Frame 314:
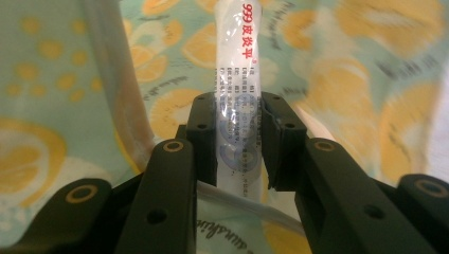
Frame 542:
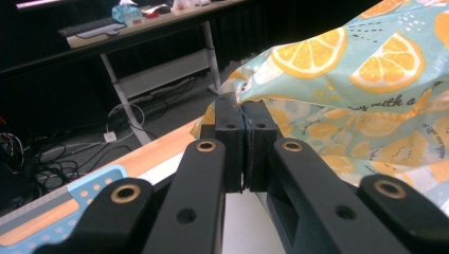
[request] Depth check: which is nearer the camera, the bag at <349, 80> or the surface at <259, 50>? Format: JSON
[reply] {"value": "bag at <349, 80>"}
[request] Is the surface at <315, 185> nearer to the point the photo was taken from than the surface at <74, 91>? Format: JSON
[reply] {"value": true}
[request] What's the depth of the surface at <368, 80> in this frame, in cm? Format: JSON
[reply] {"value_cm": 11.0}
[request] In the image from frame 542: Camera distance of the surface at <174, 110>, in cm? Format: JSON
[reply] {"value_cm": 186.8}
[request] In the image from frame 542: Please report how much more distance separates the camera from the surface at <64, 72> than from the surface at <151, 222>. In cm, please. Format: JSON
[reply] {"value_cm": 135.4}
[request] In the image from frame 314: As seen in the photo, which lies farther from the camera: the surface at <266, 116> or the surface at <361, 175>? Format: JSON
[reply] {"value": "surface at <266, 116>"}
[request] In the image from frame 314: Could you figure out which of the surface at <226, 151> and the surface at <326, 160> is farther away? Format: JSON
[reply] {"value": "surface at <226, 151>"}
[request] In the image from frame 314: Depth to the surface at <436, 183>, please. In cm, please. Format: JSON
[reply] {"value_cm": 6.4}
